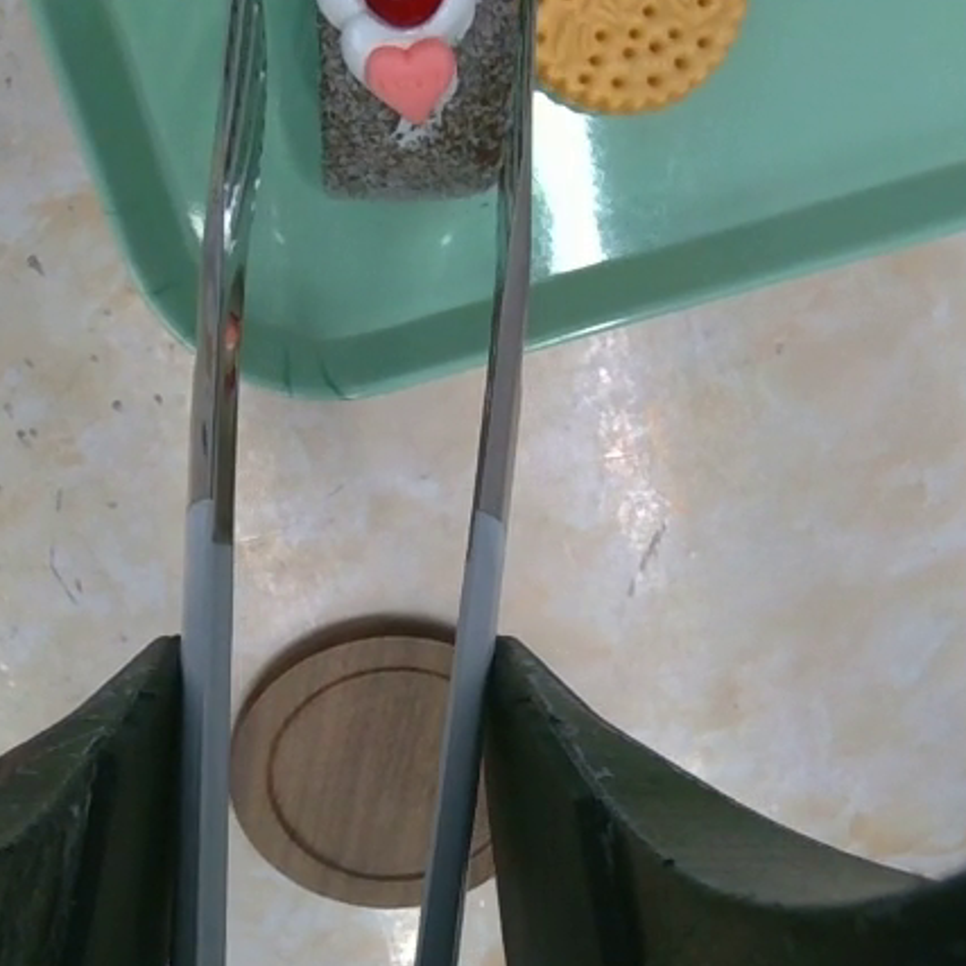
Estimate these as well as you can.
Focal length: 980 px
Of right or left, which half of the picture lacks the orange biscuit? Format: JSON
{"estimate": "left"}
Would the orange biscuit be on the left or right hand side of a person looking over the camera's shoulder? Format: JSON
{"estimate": "right"}
